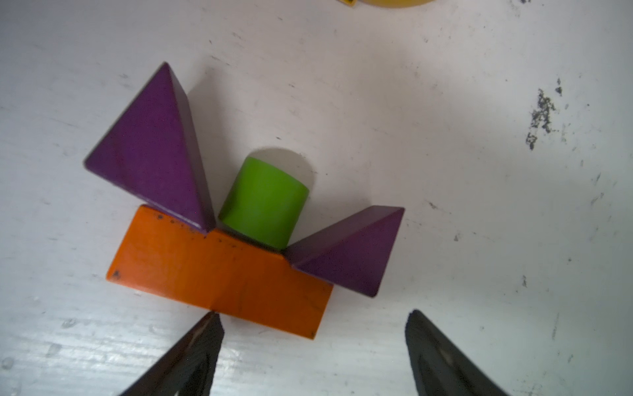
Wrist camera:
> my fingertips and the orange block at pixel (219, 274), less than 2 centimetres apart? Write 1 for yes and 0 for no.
0
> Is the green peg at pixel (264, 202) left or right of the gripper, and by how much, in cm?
2.2 centimetres left
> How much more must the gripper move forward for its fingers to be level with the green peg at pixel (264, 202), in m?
0.022 metres
